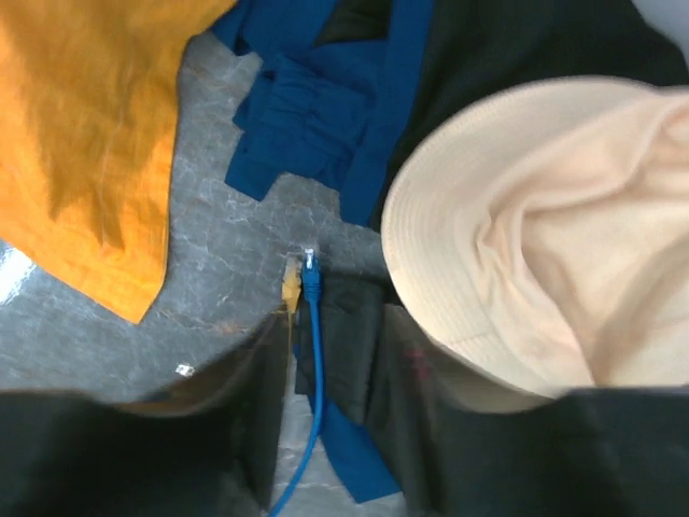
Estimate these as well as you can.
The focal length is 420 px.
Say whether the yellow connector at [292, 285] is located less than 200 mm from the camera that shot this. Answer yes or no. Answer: No
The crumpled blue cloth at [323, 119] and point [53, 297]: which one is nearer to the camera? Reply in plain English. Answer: The nearer to the camera, of the crumpled blue cloth at [323, 119] and point [53, 297], is the crumpled blue cloth at [323, 119].
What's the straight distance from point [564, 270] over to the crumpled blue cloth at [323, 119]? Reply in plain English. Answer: From point [564, 270] to the crumpled blue cloth at [323, 119] it is 168 mm.
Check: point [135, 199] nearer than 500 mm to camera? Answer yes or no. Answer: Yes
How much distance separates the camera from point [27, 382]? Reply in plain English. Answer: In camera coordinates, point [27, 382] has a depth of 317 mm.
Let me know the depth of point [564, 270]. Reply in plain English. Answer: Point [564, 270] lies at roughly 241 mm from the camera.
